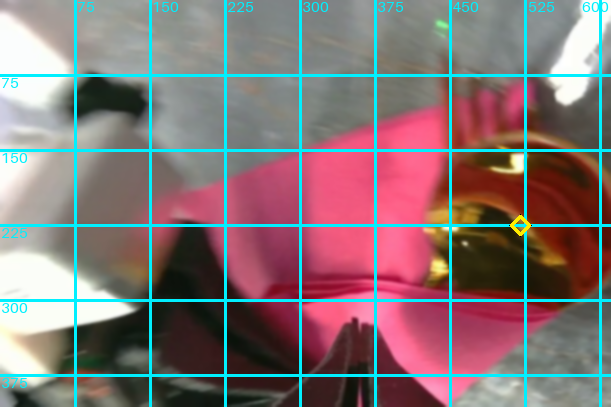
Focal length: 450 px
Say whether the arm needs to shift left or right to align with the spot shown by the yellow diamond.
right
